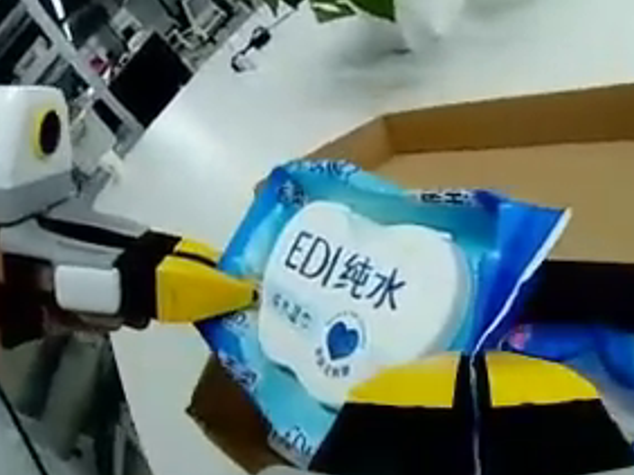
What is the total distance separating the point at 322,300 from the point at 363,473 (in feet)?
0.336

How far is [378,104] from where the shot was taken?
0.562 m

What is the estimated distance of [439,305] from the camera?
137mm

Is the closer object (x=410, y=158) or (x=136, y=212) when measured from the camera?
(x=410, y=158)

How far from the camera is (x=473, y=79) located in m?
0.457

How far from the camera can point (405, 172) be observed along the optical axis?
0.391m

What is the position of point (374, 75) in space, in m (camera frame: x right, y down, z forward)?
(0.073, -0.220, 0.618)

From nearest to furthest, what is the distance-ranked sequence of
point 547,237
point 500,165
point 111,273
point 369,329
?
point 547,237 → point 369,329 → point 111,273 → point 500,165

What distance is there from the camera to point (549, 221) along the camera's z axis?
11.9 cm

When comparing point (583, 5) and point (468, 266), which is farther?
point (583, 5)

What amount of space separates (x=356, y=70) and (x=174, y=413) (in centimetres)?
52.3

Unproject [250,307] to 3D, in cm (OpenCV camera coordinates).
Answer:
(-3.2, 3.3, 22.2)

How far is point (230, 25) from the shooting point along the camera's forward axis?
516.4cm

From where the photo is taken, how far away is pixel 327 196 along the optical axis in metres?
0.198

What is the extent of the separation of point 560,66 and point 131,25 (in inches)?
257.01

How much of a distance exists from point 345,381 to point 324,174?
8.8cm

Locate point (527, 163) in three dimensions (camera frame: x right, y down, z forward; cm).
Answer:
(14.6, -5.0, 30.4)

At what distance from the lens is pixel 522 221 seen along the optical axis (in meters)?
0.124

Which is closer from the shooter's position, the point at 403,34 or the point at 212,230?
the point at 403,34

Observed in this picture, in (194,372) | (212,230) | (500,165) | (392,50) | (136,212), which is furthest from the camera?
(136,212)

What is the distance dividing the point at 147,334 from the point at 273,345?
52.8 centimetres

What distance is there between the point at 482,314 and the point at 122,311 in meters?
0.162

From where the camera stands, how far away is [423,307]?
14.1 cm
